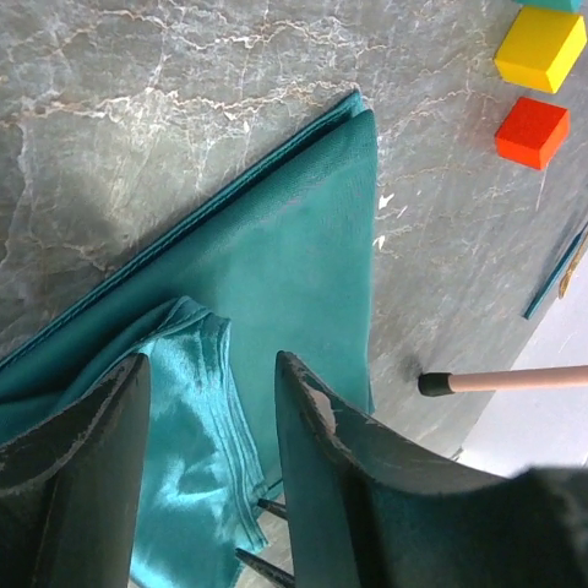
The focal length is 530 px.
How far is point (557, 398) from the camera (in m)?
0.734
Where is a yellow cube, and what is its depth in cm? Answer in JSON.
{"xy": [542, 48], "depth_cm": 22.7}
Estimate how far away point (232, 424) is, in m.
0.227
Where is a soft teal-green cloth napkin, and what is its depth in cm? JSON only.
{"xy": [263, 256], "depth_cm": 19.0}
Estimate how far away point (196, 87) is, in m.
0.138
